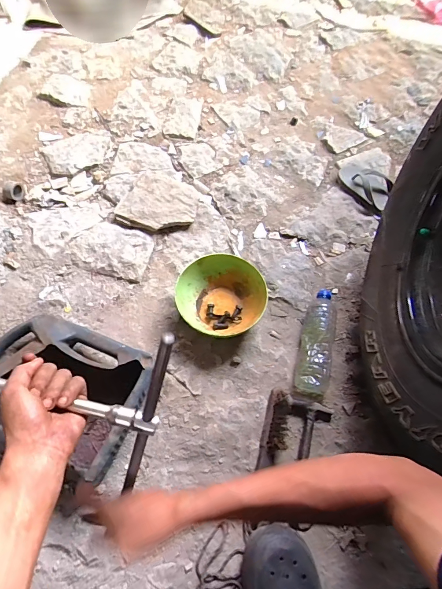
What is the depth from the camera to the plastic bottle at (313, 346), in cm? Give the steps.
Edge pixels: (326, 289), (307, 399)
Real size parallel to the image plane ≈ 23.9 cm
Size in pixels = sqrt((326 - 307)^2 + (399 - 289)^2) = 112 px
Focal length ≈ 350 px
Depth = focal length * real size / size in pixels = 350 * 23.9 / 112 = 74.7 cm
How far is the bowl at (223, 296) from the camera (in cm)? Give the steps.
Edge pixels: (174, 295), (268, 295)
Real size parallel to the image plane ≈ 20.7 cm
Size in pixels = 268 - 174 = 94 px
Depth = focal length * real size / size in pixels = 350 * 20.7 / 94 = 77.1 cm
